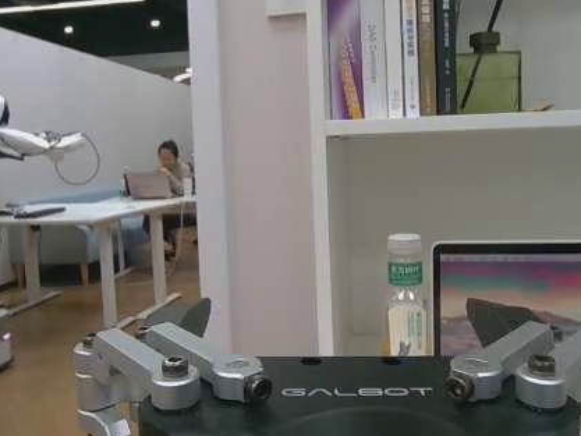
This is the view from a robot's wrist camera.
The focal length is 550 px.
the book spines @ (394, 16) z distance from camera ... 671 mm.
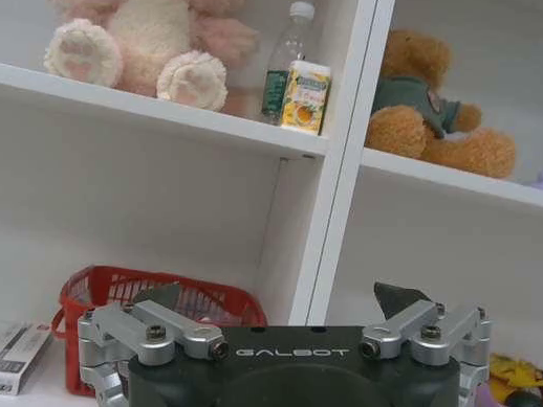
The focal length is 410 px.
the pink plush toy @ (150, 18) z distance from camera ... 475 mm.
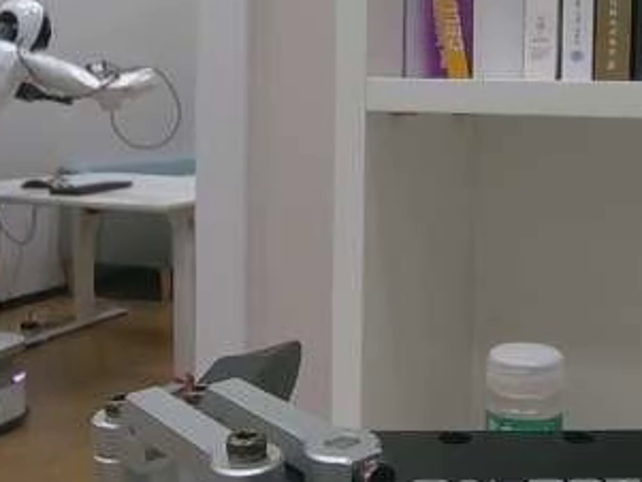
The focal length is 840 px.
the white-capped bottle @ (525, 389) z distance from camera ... 422 mm.
